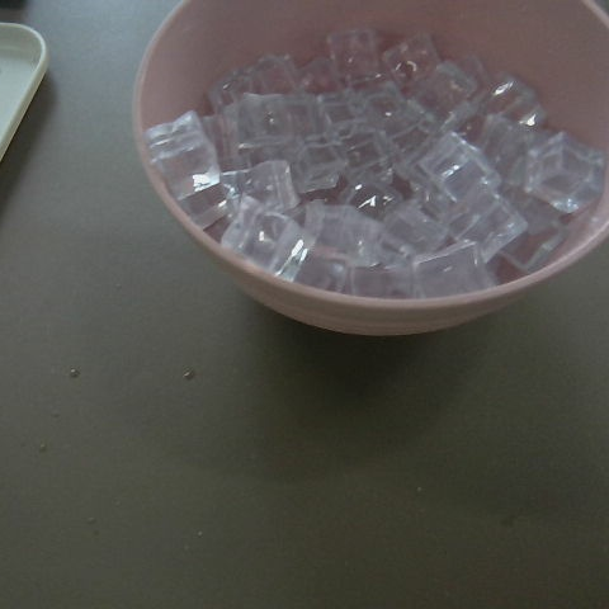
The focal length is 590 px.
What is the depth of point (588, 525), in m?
0.225
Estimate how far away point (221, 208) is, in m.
0.229
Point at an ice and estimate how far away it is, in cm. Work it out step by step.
Location: (563, 168)
Endpoints: (528, 154), (602, 192)
Apparent size = sqrt((602 - 528)**2 + (192 - 154)**2) = 83 px
Actual size ~ 3.3 cm
Depth = focal length * actual size / apparent size = 590 * 3.3 / 83 = 23.5 cm
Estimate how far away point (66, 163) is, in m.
0.345
